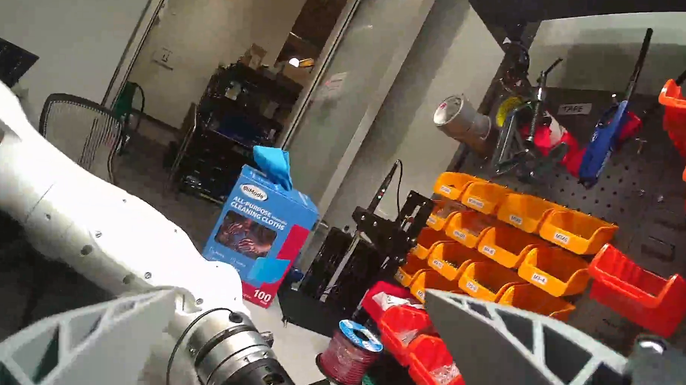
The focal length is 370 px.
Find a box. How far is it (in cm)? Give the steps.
Location: (265, 224)
Edge pixels: (219, 217), (296, 258)
Size in the image = sqrt((296 - 219)^2 + (258 - 217)^2) = 87 px
Physical size ≈ 17.7 cm
Distance from the camera = focal length * physical size / size in the image = 370 * 17.7 / 87 = 75.3 cm
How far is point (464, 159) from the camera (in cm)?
93.0
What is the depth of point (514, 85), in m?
0.843
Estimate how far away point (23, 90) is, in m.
1.944
